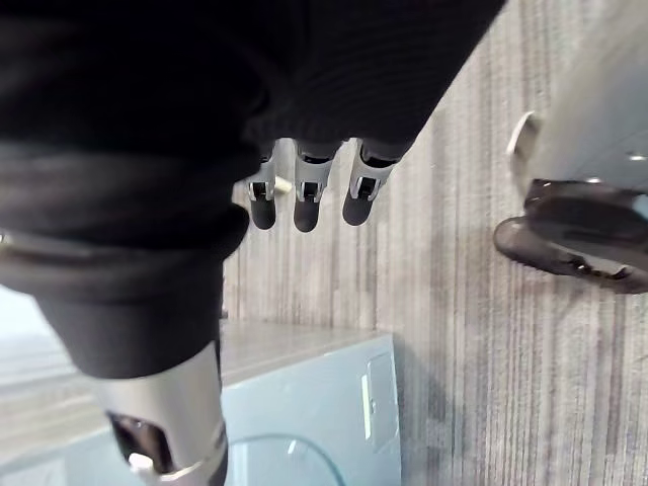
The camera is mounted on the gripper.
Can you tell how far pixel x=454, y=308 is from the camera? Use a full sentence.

In camera coordinates, pixel x=454, y=308 has a depth of 0.514 meters.

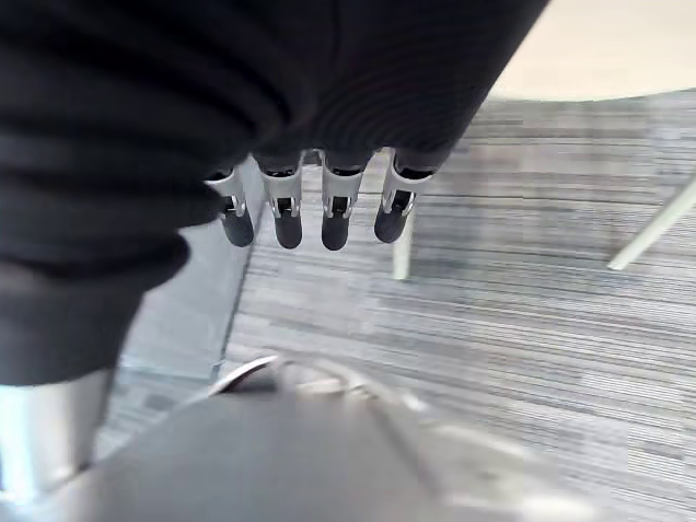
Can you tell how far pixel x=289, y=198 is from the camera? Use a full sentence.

In camera coordinates, pixel x=289, y=198 has a depth of 0.130 meters.

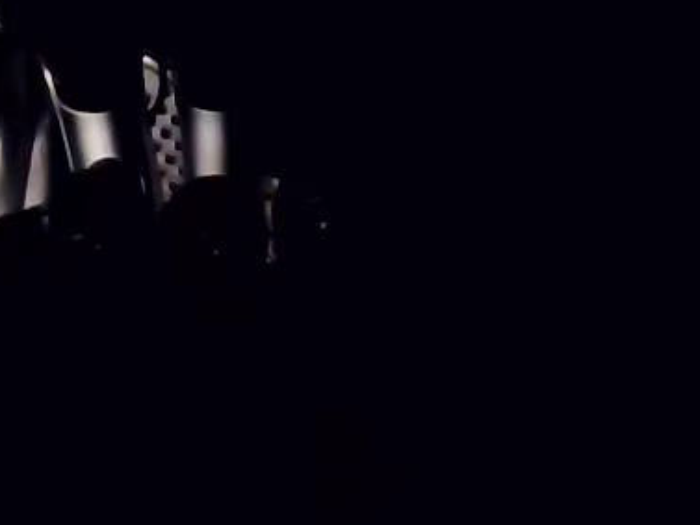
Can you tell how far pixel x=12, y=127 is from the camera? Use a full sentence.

In camera coordinates, pixel x=12, y=127 has a depth of 0.104 meters.

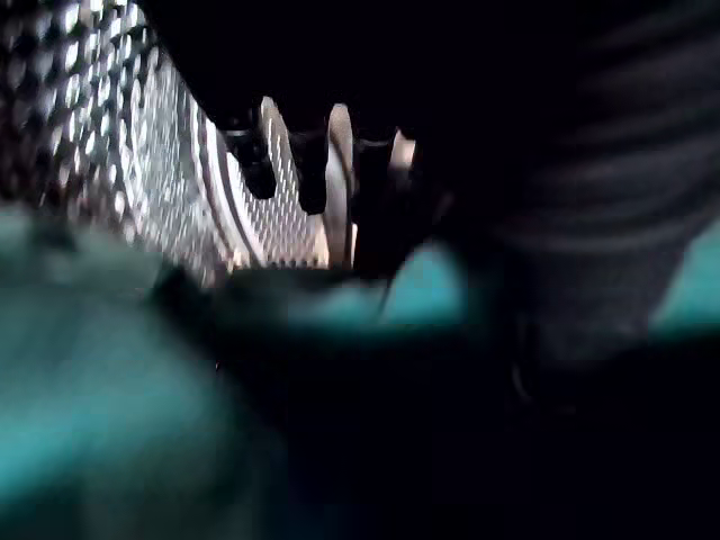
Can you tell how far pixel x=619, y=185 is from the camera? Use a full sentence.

In camera coordinates, pixel x=619, y=185 has a depth of 0.048 meters.

